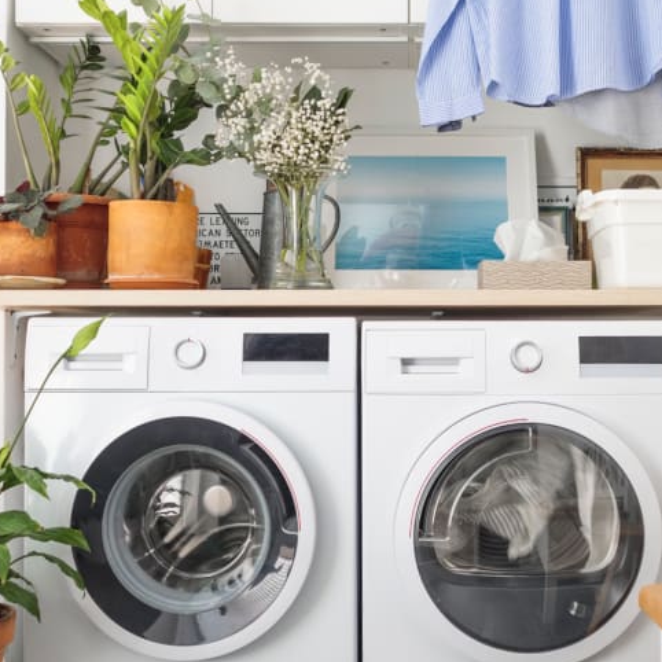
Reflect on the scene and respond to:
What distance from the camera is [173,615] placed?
1990mm

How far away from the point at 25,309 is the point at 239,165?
83 centimetres

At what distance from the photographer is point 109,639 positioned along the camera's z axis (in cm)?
204

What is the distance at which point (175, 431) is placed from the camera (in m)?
2.02

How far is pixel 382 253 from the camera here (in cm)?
280

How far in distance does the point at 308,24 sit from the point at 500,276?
76cm

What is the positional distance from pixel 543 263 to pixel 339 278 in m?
0.65

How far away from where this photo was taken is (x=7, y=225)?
218cm

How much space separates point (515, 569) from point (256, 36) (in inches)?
54.8

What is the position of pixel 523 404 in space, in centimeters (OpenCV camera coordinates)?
(36, 14, 206)

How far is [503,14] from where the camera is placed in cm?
236

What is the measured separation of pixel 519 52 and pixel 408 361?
0.73 m

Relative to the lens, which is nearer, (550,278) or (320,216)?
(550,278)

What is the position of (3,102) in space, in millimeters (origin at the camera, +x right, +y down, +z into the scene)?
(-731, -510, 2424)

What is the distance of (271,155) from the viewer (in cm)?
229

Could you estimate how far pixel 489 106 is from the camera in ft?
9.60

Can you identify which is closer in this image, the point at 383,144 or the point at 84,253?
the point at 84,253

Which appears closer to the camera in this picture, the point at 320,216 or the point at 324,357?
the point at 324,357

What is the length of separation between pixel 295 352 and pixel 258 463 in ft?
0.77

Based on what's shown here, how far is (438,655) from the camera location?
81.4 inches

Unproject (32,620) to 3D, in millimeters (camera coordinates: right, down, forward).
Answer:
(-588, 569, 2083)
